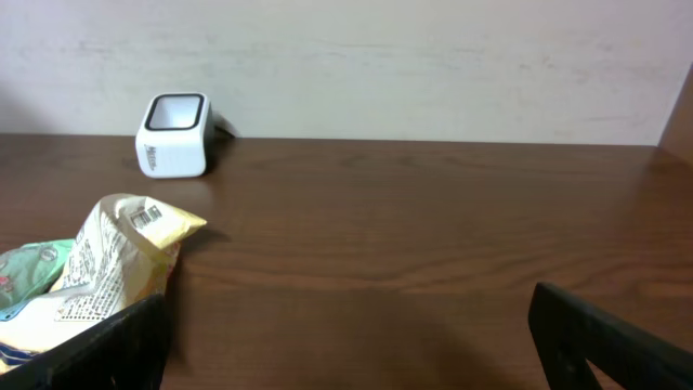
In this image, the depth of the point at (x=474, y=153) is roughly fifty-five centimetres.
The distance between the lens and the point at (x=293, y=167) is fifty-one centimetres.
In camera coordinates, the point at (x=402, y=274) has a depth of thirty-three centimetres.
